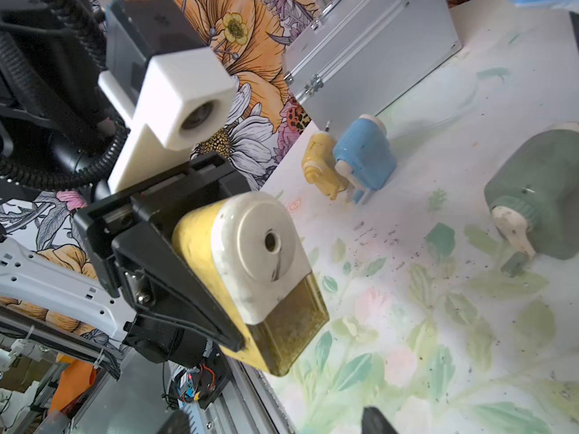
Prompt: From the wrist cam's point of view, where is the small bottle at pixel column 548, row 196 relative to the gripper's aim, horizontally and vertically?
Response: 0.197 m right, then 0.025 m up.

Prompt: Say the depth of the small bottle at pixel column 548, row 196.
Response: 0.215 m.

